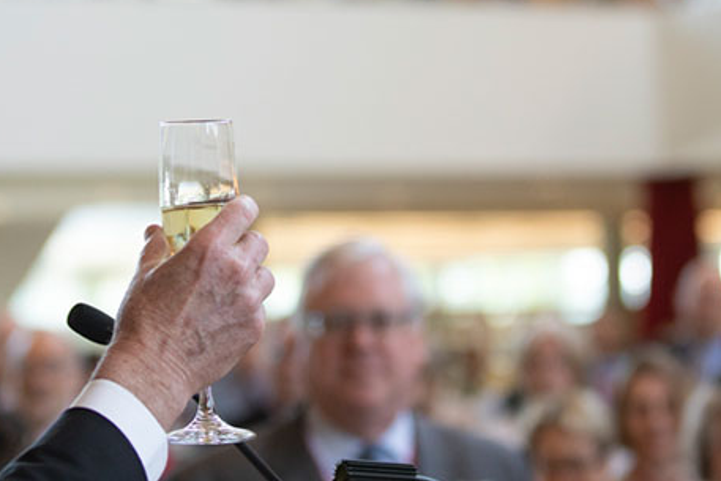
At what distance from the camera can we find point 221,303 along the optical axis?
1.48 meters

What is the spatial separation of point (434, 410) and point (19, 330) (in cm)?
257

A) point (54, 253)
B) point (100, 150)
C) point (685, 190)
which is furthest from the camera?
point (54, 253)

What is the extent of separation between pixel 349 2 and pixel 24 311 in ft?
24.0

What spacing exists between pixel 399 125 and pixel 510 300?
8129mm

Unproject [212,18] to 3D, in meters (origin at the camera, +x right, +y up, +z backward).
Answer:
(-0.88, 1.32, -10.63)

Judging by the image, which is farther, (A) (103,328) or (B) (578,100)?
(B) (578,100)

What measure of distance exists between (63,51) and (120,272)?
828cm

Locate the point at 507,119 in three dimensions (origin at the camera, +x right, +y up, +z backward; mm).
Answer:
(944, 784, -11634)

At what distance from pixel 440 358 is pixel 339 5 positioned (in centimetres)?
262

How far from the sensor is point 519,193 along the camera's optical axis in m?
15.1

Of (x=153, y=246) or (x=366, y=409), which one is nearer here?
(x=153, y=246)

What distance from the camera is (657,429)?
17.0 ft

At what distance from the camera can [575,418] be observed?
4730 millimetres

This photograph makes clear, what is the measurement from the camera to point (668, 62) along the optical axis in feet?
40.1

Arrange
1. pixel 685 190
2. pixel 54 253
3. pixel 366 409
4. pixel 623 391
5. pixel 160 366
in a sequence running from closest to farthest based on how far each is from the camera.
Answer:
pixel 160 366, pixel 366 409, pixel 623 391, pixel 685 190, pixel 54 253

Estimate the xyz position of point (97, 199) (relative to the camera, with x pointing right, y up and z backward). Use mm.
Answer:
(-2017, 312, -13708)

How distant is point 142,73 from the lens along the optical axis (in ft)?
34.2

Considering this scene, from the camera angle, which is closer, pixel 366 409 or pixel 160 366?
pixel 160 366

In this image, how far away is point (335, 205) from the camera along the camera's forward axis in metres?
15.5

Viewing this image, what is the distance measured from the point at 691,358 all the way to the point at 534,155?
3.74 m

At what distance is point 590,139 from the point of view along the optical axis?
12017mm

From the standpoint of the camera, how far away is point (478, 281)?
1933cm
